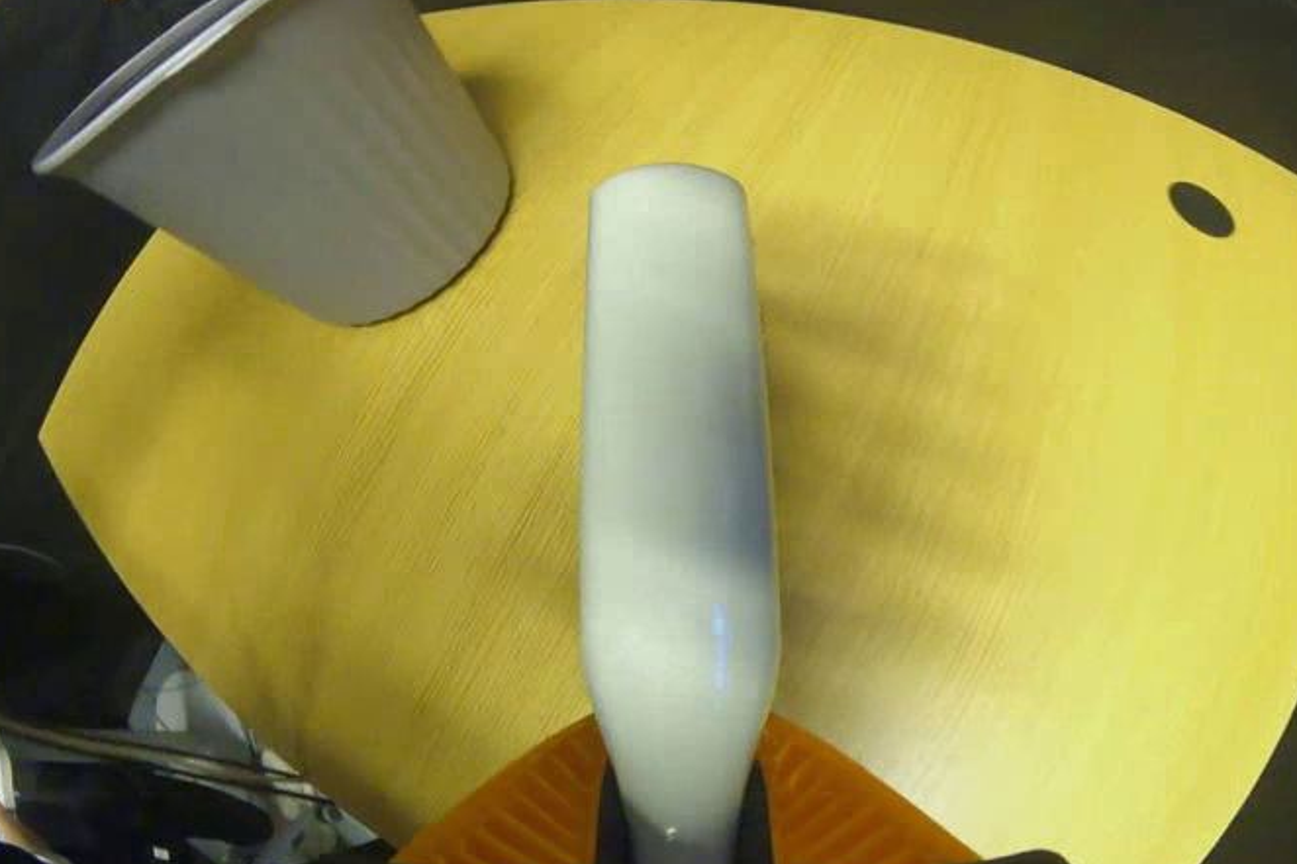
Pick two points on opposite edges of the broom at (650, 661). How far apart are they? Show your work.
Physical size: about 3.0 cm
Edge pixels: (580, 663), (776, 660)
Size in pixels = sqrt((776 - 580)^2 + (663 - 660)^2) = 196 px
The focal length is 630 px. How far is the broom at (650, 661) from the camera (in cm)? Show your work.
Depth = focal length * physical size / size in pixels = 630 * 3.0 / 196 = 9.6 cm
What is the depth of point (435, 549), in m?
0.233
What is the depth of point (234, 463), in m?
0.274
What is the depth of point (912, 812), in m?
0.090
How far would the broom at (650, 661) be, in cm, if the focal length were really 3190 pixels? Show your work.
Depth = focal length * physical size / size in pixels = 3190 * 3.0 / 196 = 48.8 cm
